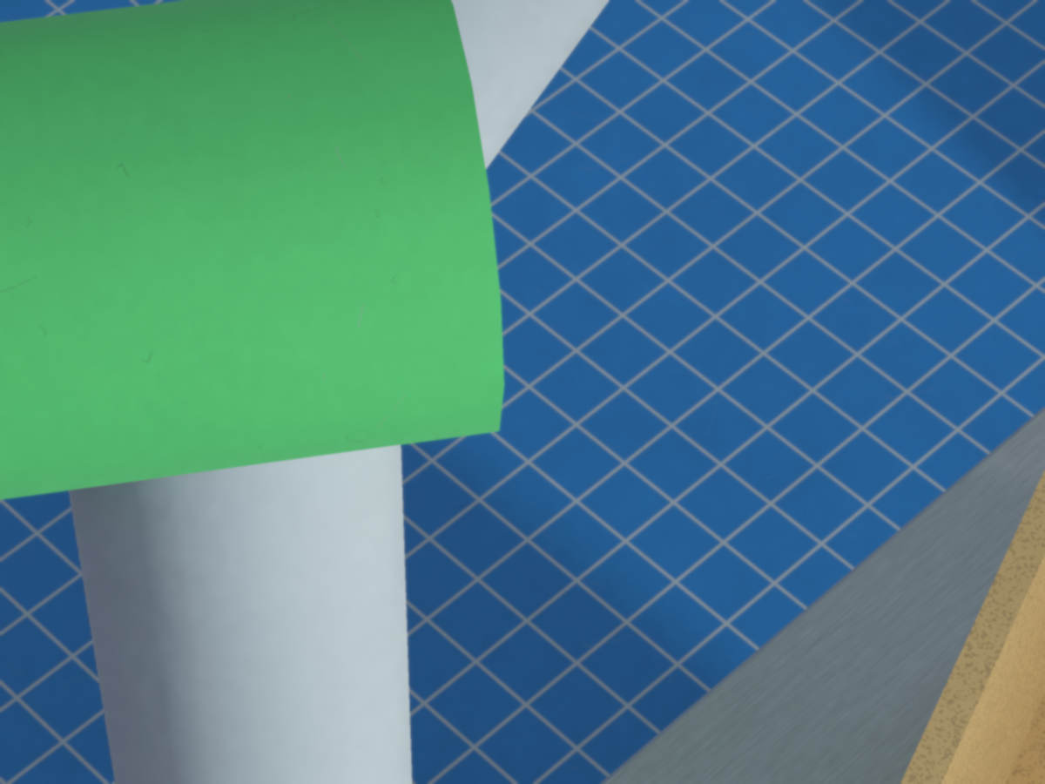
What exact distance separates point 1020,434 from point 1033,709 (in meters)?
0.133

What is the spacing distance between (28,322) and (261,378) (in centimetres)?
4.4

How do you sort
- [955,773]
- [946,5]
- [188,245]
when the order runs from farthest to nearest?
[946,5]
[955,773]
[188,245]

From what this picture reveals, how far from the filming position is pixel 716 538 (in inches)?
79.61

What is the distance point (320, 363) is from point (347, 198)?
0.104 feet

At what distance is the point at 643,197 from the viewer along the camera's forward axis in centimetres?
219.5

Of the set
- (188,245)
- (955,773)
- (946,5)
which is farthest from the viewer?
(946,5)

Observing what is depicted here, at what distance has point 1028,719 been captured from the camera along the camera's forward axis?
1123mm

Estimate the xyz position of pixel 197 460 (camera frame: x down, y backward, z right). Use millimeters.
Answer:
(13, -628, -61)

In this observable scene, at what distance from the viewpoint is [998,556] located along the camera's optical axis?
119.1cm

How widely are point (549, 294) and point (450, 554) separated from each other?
0.707ft

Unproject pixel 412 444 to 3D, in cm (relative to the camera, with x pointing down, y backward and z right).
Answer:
(3.3, -206.5, -6.8)

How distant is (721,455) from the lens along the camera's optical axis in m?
2.062

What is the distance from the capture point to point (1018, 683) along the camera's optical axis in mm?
1045

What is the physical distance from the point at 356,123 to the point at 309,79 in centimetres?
1.3

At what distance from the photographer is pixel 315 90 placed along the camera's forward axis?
60.6cm

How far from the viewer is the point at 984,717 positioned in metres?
0.981

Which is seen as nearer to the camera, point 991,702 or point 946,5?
point 991,702

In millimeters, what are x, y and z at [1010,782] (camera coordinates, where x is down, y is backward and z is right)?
(132, -1128, 165)

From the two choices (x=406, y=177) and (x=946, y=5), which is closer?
(x=406, y=177)

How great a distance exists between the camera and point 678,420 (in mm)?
2079

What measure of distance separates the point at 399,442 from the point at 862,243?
1558 mm
